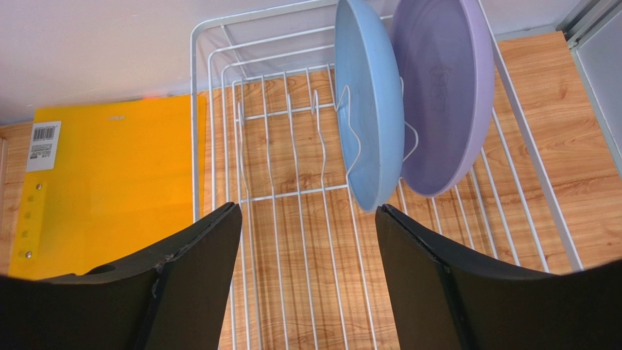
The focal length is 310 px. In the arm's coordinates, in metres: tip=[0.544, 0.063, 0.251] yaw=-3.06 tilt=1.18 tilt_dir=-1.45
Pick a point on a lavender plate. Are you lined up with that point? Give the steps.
Lavender plate: at (441, 43)
Going straight down, the gripper lands at: (328, 245)
Error right in the picture ~ 0.112 m
Error up in the picture ~ 0.169 m
Picture right, in the arm's axes = (cos(yaw), sin(yaw)) = (cos(-3.06), sin(-3.06)) = (-0.997, -0.082)
Picture up, in the arm's axes = (-sin(yaw), cos(yaw)) = (0.082, -0.997)
Move = error right * picture right + error up * picture up = 0.112 * (-0.997, -0.082) + 0.169 * (0.082, -0.997) = (-0.098, -0.178) m
New position = tip + move = (0.544, 0.063) + (-0.098, -0.178) = (0.446, -0.115) m
Distance to move = sqrt((-0.098)**2 + (-0.178)**2) = 0.203 m
Lined up (within 0.02 m)? 0.203 >= 0.02, so no
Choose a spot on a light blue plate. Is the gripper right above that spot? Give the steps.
Light blue plate: at (361, 38)
Going straight down, the gripper lands at: (328, 245)
Error right in the picture ~ 0.035 m
Error up in the picture ~ 0.122 m
Picture right, in the arm's axes = (cos(yaw), sin(yaw)) = (cos(-3.06), sin(-3.06)) = (-0.997, -0.082)
Picture up, in the arm's axes = (-sin(yaw), cos(yaw)) = (0.082, -0.997)
Move = error right * picture right + error up * picture up = 0.035 * (-0.997, -0.082) + 0.122 * (0.082, -0.997) = (-0.025, -0.125) m
New position = tip + move = (0.544, 0.063) + (-0.025, -0.125) = (0.519, -0.062) m
Distance to move = sqrt((-0.025)**2 + (-0.125)**2) = 0.127 m
Lined up (within 0.02 m)? 0.127 >= 0.02, so no
